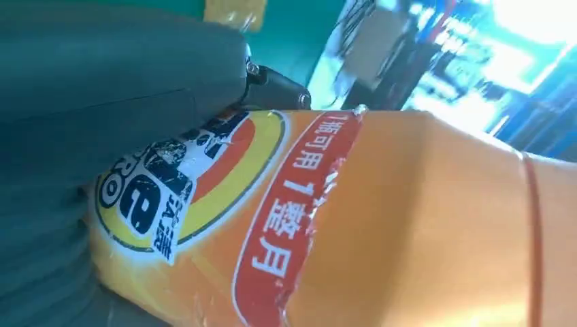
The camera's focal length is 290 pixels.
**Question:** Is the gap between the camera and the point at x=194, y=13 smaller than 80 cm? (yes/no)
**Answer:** yes

